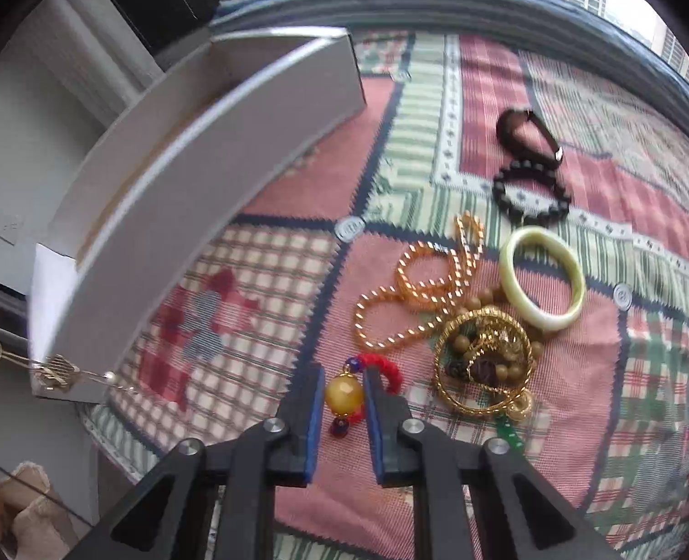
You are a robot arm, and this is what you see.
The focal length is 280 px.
Using depth, how far is the spot at 491,203 from the amber bead at pixel 344,394, in cm? 18.3
Quick check: how far is the patchwork cloth at pixel 264,200 from the spot at 428,153, in cm? 15.6
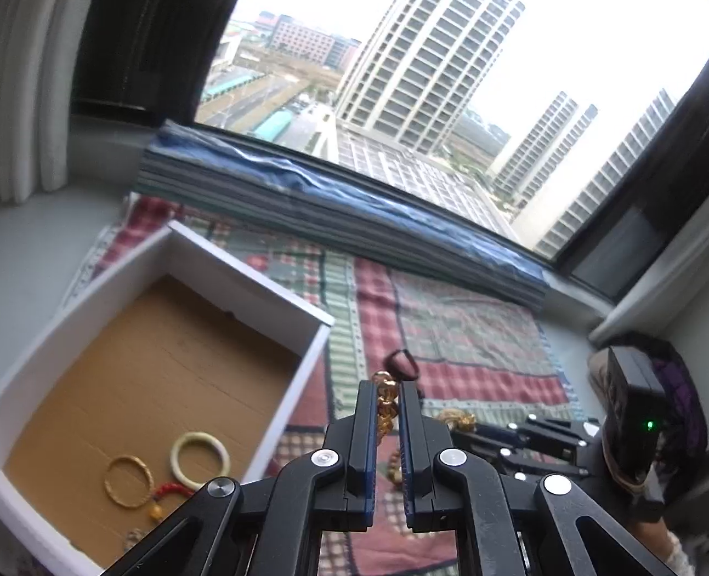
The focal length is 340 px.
Using depth, how far is the spot at 545,316 from the box at pixel 300,381, in cm? 102.6
Quick check: how far is the spot at 185,494 from the spot at 383,132, in cm? 83.5
